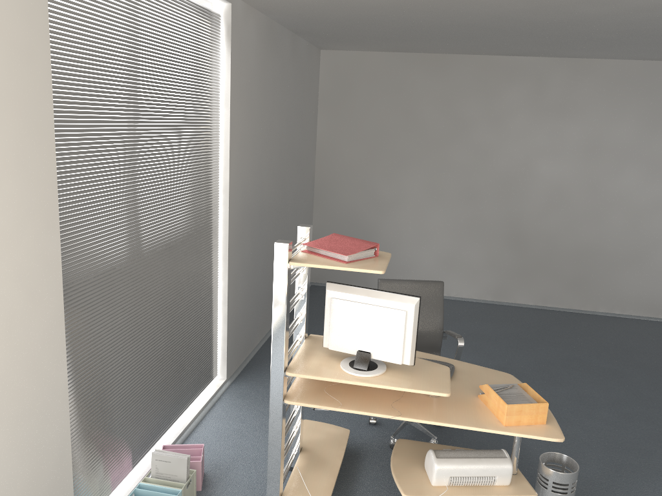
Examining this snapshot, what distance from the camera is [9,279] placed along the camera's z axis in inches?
84.5

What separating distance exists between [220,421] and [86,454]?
1.33m

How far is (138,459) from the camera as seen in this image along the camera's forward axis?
3437mm

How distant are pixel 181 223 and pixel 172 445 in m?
1.38

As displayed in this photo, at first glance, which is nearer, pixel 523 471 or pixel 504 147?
pixel 523 471

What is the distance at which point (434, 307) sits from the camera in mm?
4176

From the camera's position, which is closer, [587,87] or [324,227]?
[587,87]

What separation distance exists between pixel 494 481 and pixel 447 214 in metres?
4.44

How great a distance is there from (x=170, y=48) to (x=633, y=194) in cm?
560

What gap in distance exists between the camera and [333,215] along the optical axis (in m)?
7.42

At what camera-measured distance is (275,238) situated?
5.75 metres

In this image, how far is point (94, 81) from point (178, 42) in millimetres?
953

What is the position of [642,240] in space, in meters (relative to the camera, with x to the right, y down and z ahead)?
(3.68, -0.09, 6.79)

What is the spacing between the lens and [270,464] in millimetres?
3068

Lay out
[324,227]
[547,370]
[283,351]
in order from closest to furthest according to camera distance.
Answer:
[283,351] → [547,370] → [324,227]

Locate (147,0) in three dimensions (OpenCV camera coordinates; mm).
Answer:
(-982, -1320, 3061)

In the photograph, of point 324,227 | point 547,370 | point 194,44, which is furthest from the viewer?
point 324,227

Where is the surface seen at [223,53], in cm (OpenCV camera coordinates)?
(-78, -140, 414)

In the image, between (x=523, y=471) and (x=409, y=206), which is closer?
(x=523, y=471)

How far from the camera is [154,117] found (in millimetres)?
3264

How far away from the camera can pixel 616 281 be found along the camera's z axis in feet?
22.8

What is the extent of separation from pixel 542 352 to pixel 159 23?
15.1 ft

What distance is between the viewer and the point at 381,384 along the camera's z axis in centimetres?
286
